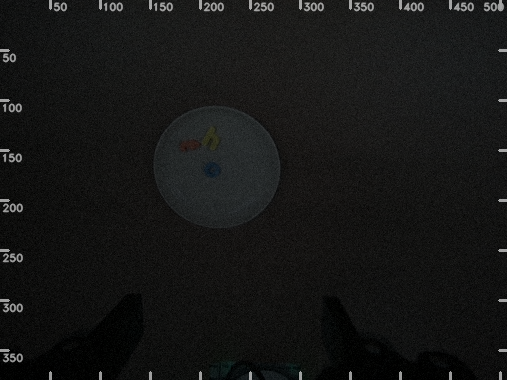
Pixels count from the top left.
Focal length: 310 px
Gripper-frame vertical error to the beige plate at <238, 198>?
up: 0.2 in
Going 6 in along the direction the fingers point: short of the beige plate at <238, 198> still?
yes
